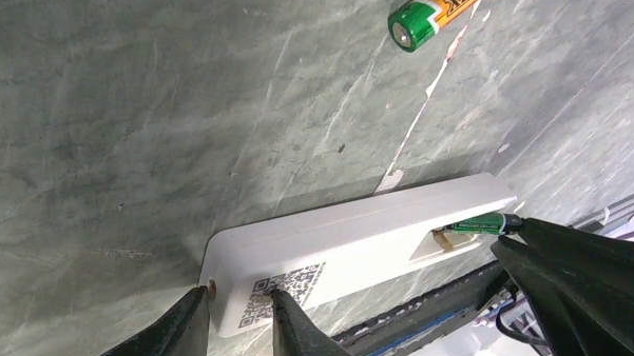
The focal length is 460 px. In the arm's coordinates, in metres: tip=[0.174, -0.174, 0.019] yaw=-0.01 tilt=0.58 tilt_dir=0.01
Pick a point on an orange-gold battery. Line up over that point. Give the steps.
Orange-gold battery: at (431, 11)
Spot straight below the gripper: (239, 298)
Offset right in the picture ≈ 0.058 m
Offset up in the picture ≈ 0.078 m
Picture right, in the arm's axes = (cos(yaw), sin(yaw)) = (cos(-0.01), sin(-0.01)) = (1.000, -0.010)
Picture up, in the arm's axes = (-sin(yaw), cos(yaw)) = (0.010, 1.000)
Move = offset right × picture right + offset up × picture up = 0.058 × (1.000, -0.010) + 0.078 × (0.010, 1.000) = (0.059, 0.077) m
Target = tip + move = (0.174, -0.174) + (0.059, 0.077) = (0.233, -0.097) m
Distance to move = √(0.059² + 0.077²) = 0.097 m
Lined up before moving (within 0.02 m)? 0.097 ≥ 0.02, so no
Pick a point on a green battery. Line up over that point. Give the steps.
Green battery: at (497, 223)
Spot straight below the gripper: (239, 298)
Offset right in the picture ≈ 0.122 m
Offset up in the picture ≈ -0.021 m (measured parallel to the ground, though from here the point appears above the landing spot)
Picture right, in the arm's axes = (cos(yaw), sin(yaw)) = (cos(-0.01), sin(-0.01)) = (1.000, -0.010)
Picture up, in the arm's axes = (-sin(yaw), cos(yaw)) = (0.010, 1.000)
Move = offset right × picture right + offset up × picture up = 0.122 × (1.000, -0.010) + (-0.021) × (0.010, 1.000) = (0.122, -0.022) m
Target = tip + move = (0.174, -0.174) + (0.122, -0.022) = (0.296, -0.196) m
Distance to move = √(0.122² + (-0.022)²) = 0.124 m
Lined up before moving (within 0.02 m)? 0.124 ≥ 0.02, so no
